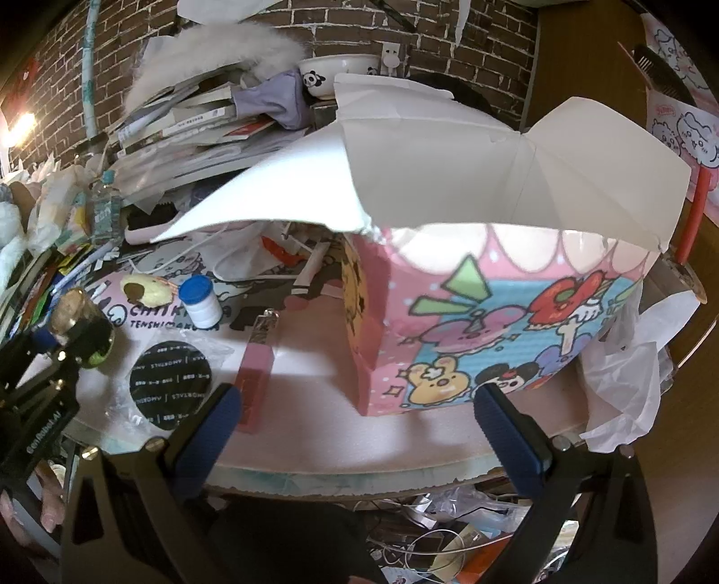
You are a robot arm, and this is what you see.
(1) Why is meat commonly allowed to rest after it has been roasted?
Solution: Resting allows the juices to redistribute so that the meat remains moist when it is carved.
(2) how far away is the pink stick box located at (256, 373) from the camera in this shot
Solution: 6.5 inches.
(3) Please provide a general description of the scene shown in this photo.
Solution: The photo shows a cluttered table in front of a brick-patterned wall, with a large, open, colorful box decorated with cartoon characters standing on it. Piles of papers and assorted small items occupy the left and rear of the table. Dark gripper parts are visible along the lower edge of the view.
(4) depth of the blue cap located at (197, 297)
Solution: 7.2 inches.
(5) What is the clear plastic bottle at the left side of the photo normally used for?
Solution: It is normally used for holding liquid.
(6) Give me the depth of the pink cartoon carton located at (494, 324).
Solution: 3.8 inches.
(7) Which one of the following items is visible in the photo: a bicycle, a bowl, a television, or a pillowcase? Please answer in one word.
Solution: Bowl
